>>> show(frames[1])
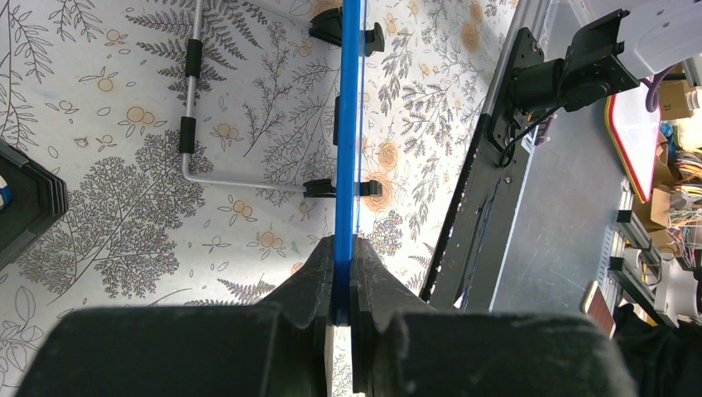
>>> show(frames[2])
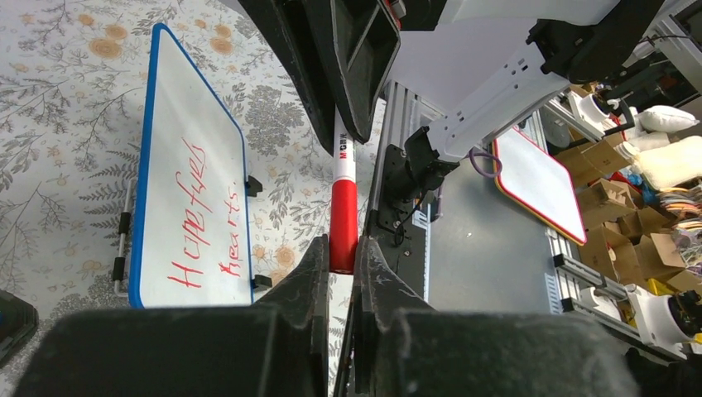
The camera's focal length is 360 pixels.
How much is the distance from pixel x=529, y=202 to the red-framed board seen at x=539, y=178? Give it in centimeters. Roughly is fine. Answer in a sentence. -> I'd say 14cm.
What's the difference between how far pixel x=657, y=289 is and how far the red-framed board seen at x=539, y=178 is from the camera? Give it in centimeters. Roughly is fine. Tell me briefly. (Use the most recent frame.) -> Around 133cm, I think.
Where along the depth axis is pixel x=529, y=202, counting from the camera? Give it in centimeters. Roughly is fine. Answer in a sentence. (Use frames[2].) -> It's roughly 88cm from the lens.
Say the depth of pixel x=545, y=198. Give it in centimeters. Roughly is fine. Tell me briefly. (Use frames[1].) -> About 58cm.
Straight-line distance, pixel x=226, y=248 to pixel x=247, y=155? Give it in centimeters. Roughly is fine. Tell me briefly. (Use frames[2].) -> Roughly 21cm in a straight line.
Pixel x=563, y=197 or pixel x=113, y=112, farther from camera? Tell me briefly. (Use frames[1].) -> pixel x=563, y=197
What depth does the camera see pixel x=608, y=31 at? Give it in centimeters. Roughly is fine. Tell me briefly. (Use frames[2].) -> 35cm or so.
